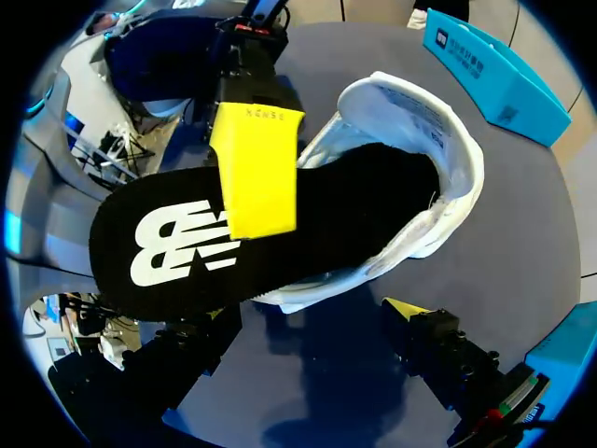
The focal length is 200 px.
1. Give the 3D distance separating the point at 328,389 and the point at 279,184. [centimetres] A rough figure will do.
21 cm
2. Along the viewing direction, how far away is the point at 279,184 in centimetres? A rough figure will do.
6 cm
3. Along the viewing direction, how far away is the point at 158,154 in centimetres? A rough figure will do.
32 cm
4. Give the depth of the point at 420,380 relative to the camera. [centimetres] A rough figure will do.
14 cm
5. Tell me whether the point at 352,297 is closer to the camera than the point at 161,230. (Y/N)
N
